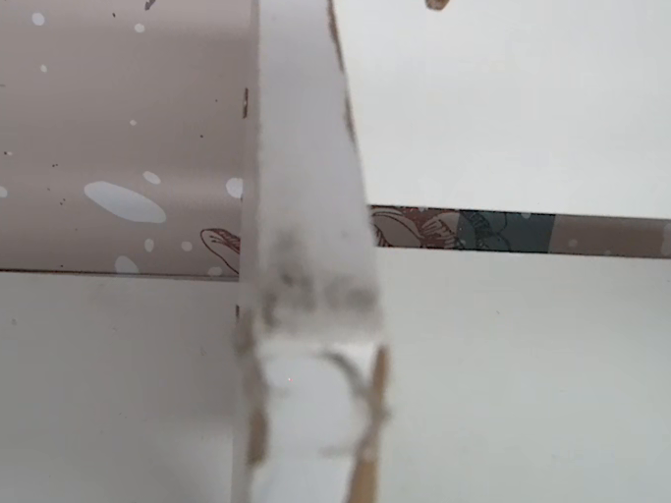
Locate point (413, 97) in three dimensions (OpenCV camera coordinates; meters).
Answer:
(0.018, -0.036, 0.162)

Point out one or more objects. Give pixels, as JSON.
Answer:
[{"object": "side board", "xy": [307, 138]}]

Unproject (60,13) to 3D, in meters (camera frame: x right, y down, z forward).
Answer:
(-0.181, -0.146, 0.414)

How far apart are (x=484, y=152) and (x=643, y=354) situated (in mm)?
83

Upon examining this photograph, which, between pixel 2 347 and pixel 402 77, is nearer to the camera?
pixel 402 77

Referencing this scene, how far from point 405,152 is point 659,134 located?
6.6cm

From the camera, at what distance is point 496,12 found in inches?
5.91

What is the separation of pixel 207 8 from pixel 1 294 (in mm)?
257

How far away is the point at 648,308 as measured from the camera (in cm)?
22.2

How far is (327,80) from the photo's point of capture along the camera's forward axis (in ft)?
0.241

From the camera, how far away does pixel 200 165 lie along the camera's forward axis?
1.648 feet

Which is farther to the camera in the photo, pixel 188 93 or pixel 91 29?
pixel 188 93

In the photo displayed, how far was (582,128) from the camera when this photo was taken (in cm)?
17.3

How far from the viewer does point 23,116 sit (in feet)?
1.492

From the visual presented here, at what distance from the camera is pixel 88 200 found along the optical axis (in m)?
0.506

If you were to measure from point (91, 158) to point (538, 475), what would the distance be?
40.7 centimetres

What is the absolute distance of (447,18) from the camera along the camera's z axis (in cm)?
15.0
